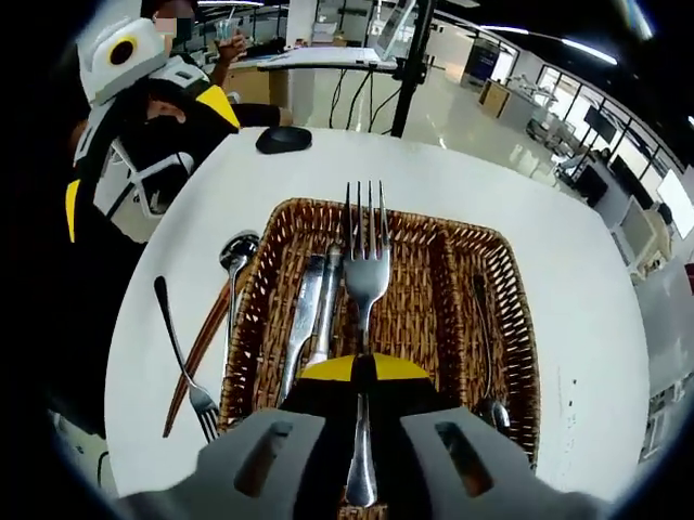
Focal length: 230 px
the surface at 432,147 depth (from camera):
16.5 in
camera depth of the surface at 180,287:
7.7 in
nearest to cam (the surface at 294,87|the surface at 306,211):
the surface at 306,211
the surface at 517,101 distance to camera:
101.0 in
